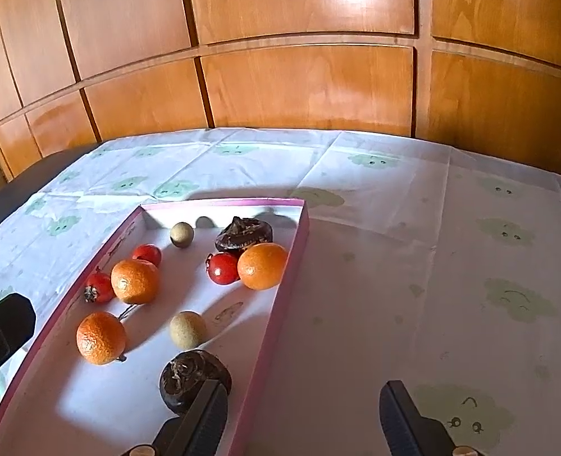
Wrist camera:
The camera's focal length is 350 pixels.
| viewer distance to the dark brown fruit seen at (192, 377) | 17.8 centimetres |
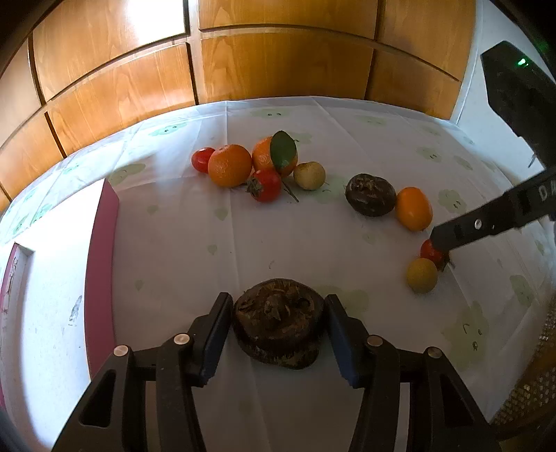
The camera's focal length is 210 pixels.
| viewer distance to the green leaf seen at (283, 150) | 16.4 centimetres |
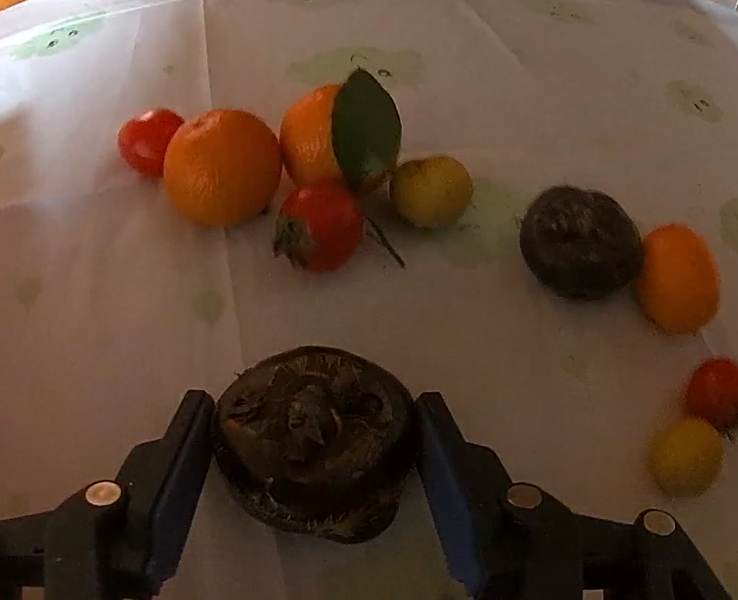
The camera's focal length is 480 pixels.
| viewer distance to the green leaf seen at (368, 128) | 13.8 centimetres |
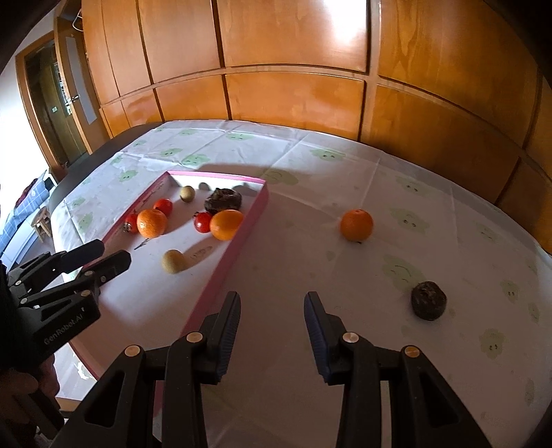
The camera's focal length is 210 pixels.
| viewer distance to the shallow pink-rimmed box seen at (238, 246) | 22.8 centimetres |
